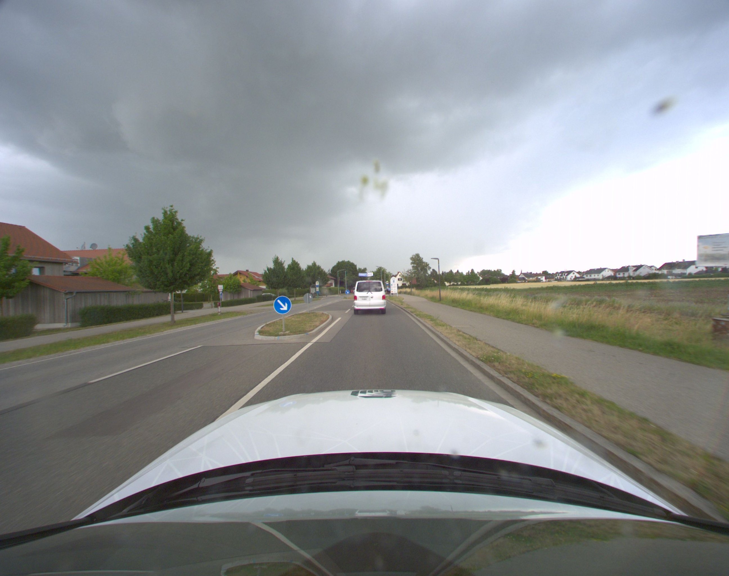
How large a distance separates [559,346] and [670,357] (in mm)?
1781

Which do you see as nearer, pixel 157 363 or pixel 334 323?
pixel 157 363

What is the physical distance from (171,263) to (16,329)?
7817 millimetres

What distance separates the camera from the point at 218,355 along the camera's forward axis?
6.58 meters

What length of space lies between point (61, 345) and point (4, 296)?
38.3ft

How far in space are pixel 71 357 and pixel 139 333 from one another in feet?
21.2

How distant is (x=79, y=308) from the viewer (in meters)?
18.9

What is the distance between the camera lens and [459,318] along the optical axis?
12.5m

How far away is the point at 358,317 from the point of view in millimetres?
14069

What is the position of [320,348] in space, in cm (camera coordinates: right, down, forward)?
(-126, 157, 704)

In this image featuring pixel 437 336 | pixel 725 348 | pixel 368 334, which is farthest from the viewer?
pixel 368 334

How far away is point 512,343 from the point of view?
6.76 meters

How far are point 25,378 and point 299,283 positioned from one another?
126ft

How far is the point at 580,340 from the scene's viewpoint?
7.16m

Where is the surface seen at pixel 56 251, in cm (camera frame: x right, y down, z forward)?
(-3550, -390, 3094)

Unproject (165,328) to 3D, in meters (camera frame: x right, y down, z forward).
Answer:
(-11.71, 2.39, 15.63)

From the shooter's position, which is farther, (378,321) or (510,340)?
(378,321)

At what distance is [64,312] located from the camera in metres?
18.3

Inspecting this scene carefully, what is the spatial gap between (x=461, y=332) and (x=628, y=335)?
3.99 m

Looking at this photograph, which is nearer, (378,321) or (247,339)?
(247,339)

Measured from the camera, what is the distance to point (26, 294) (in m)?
18.5

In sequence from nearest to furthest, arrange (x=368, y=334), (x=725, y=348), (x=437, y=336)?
(x=725, y=348) → (x=437, y=336) → (x=368, y=334)

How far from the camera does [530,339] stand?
7.33 metres
